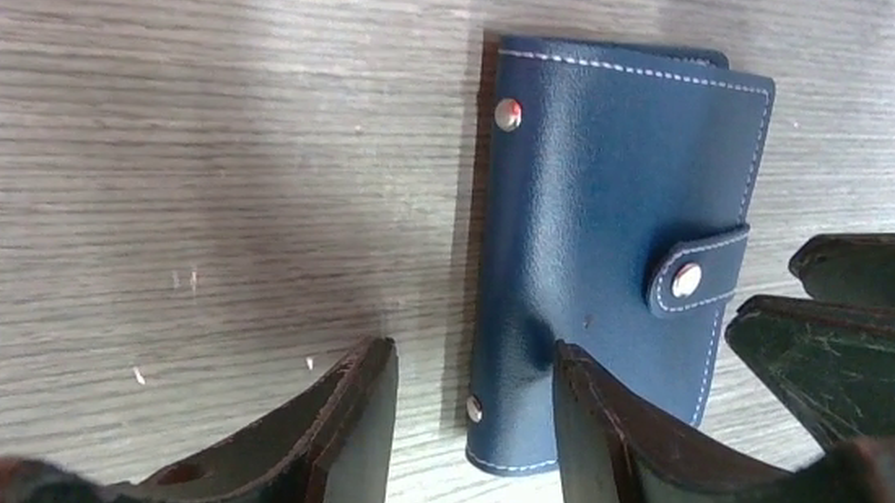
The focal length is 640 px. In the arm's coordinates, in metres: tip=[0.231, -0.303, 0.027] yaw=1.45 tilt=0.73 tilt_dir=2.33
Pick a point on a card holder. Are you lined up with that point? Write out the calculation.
Card holder: at (625, 147)
Spot straight below the gripper: (444, 339)
Error right in the picture ≈ 0.037 m
Error up in the picture ≈ 0.048 m
Picture right, in the arm's axes = (cos(yaw), sin(yaw)) = (cos(1.45), sin(1.45)) = (0.121, 0.993)
Picture up, in the arm's axes = (-sin(yaw), cos(yaw)) = (-0.993, 0.121)
Move = error right × picture right + error up × picture up = 0.037 × (0.121, 0.993) + 0.048 × (-0.993, 0.121) = (-0.043, 0.043) m
Target = tip + move = (0.231, -0.303) + (-0.043, 0.043) = (0.188, -0.260) m
Length of the move = √((-0.043)² + 0.043²) = 0.061 m
Lined up (within 0.02 m)? 0.061 ≥ 0.02, so no
